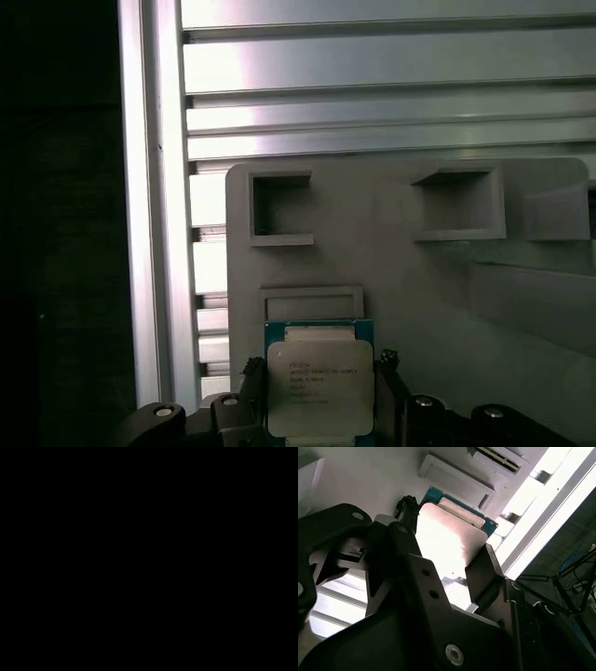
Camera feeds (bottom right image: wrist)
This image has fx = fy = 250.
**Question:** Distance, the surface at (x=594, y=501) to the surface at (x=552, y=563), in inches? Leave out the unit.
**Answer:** 13.5

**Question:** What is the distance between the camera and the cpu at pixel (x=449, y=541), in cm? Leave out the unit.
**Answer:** 14.7

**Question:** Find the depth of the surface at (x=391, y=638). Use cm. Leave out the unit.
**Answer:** 6.9

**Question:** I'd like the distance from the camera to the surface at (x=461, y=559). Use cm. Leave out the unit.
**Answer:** 15.5

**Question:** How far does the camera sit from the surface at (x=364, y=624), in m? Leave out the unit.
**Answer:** 0.069

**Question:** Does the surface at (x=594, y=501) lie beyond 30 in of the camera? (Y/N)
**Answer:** Y

